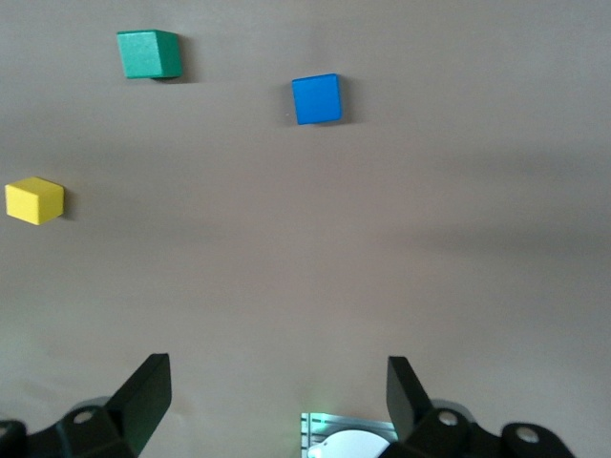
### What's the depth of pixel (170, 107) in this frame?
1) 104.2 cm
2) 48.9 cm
2

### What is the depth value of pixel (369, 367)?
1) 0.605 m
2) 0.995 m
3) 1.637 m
1

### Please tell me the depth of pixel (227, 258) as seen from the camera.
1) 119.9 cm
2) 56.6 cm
2

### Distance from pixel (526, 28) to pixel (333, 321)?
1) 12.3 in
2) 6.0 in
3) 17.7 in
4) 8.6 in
3

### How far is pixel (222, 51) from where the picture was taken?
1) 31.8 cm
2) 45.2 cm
2

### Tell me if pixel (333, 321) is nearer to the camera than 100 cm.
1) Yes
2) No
1

